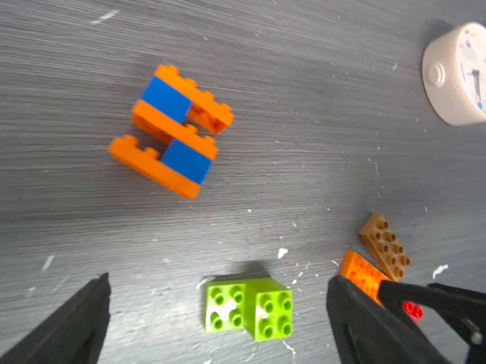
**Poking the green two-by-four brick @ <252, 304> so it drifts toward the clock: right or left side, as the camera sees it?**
Left.

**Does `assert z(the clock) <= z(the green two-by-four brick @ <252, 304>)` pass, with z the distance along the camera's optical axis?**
No.

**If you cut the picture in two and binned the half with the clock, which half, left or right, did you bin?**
Right.

